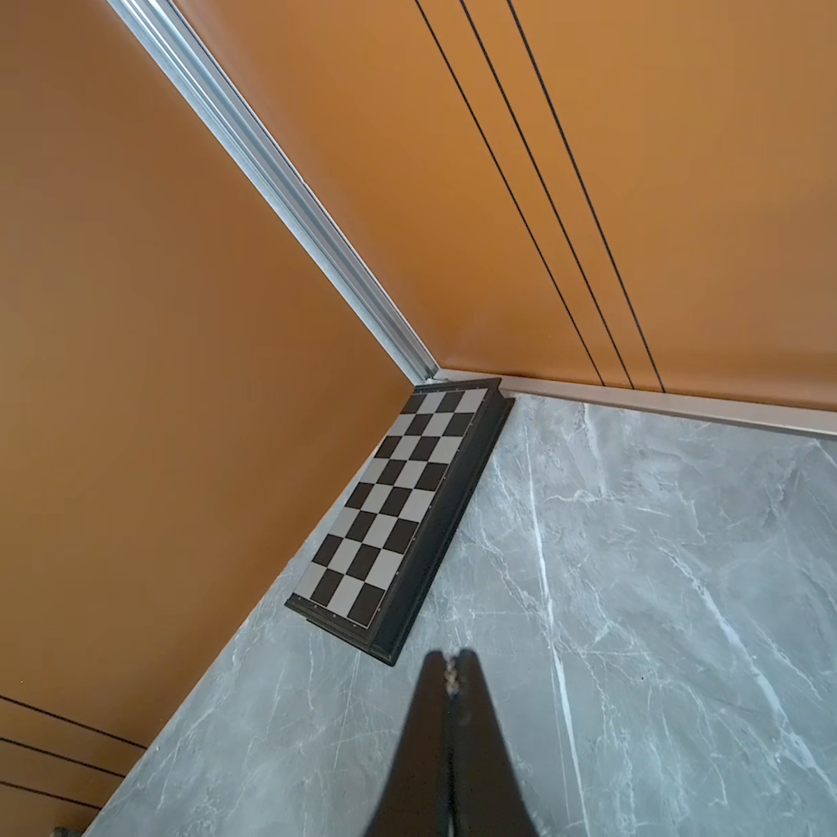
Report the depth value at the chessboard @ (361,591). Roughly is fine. Roughly 47 cm
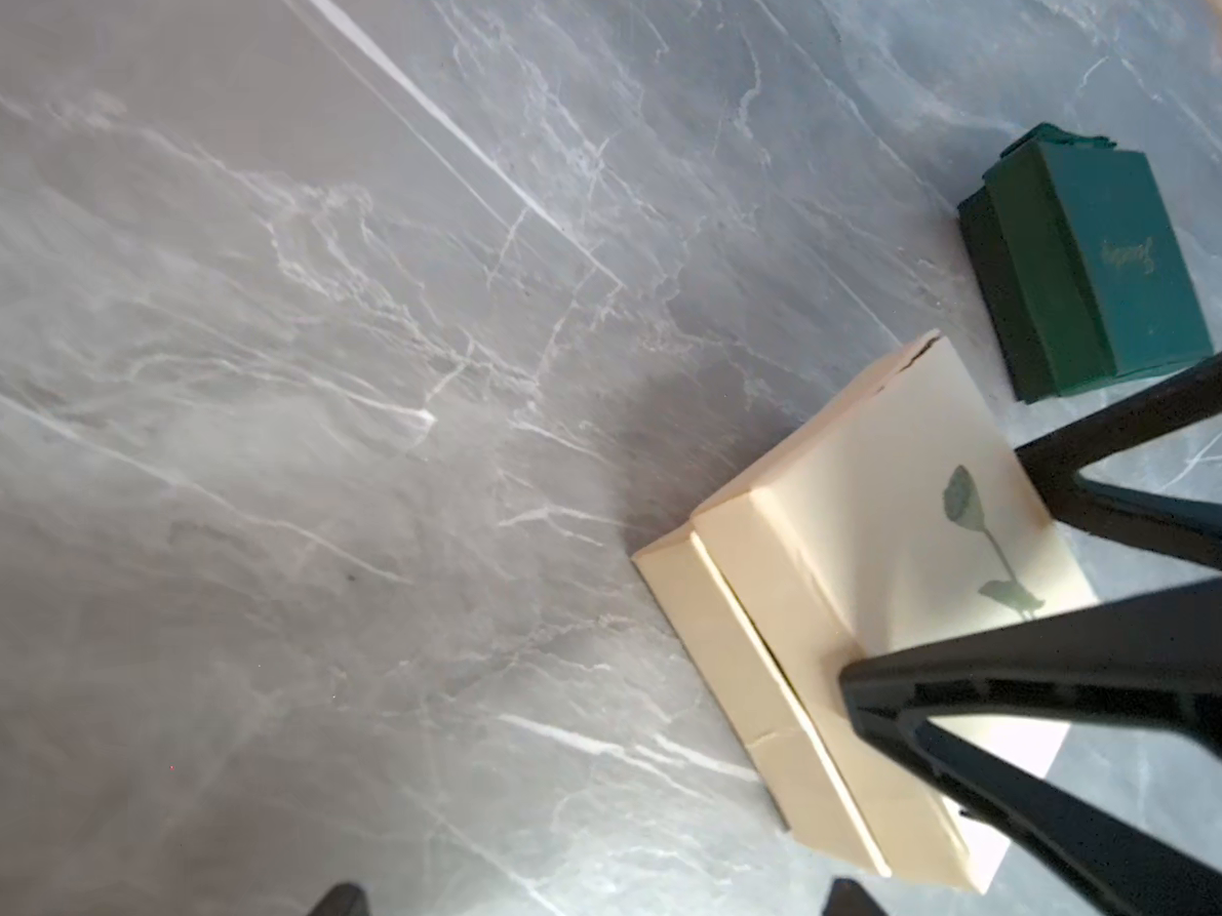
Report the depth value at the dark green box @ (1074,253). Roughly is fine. Roughly 24 cm
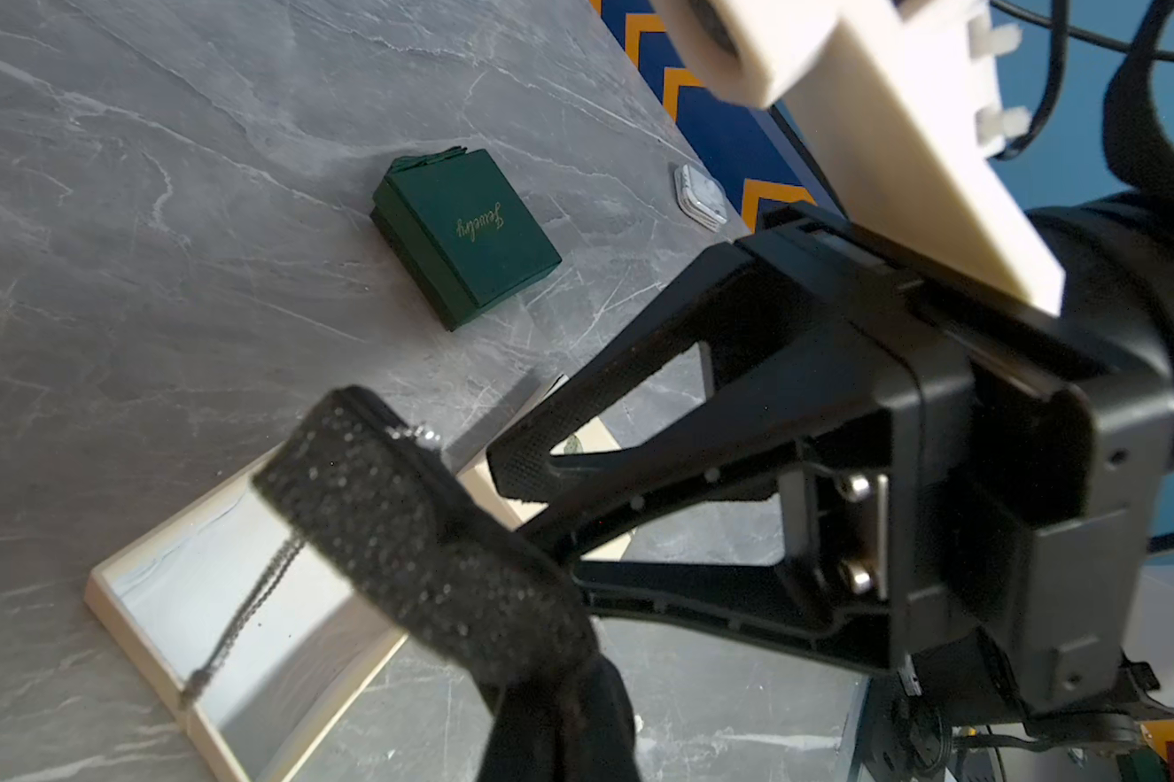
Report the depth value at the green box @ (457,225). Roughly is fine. Roughly 34 cm
